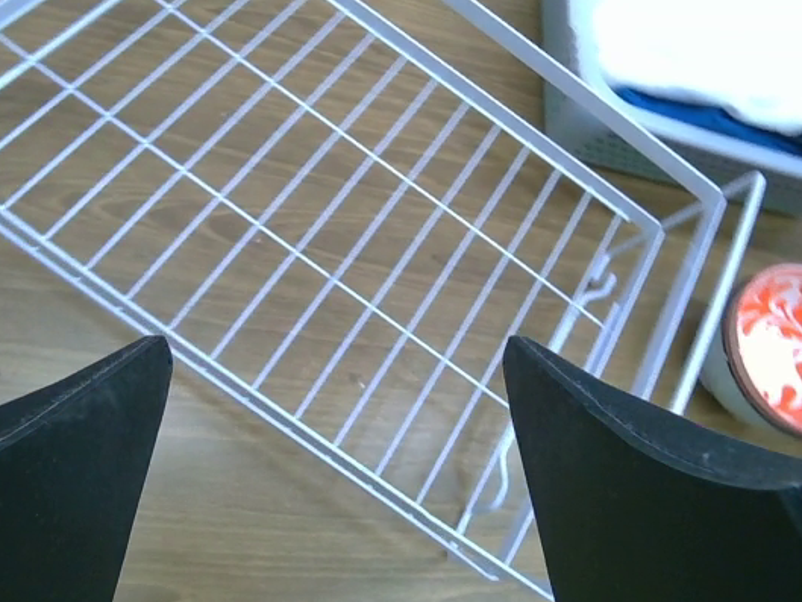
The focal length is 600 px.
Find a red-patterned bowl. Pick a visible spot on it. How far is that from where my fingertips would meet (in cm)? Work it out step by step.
Where the fingertips would meet: pixel (334, 352), depth ~ 14.9 cm
Red-patterned bowl: pixel (789, 346), depth ~ 43.0 cm
Forward = object depth - fingertip depth = 43.0 - 14.9 = 28.1 cm
Right of the fingertips ~ 32.1 cm
Down from the fingertips ~ 3.2 cm
Total distance = sqrt(forward**2 + right**2 + down**2) = sqrt(28.1**2 + 32.1**2 + 3.2**2) = 42.8 cm
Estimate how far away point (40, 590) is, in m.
0.091
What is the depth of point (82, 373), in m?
0.116
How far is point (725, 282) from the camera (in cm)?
31.0
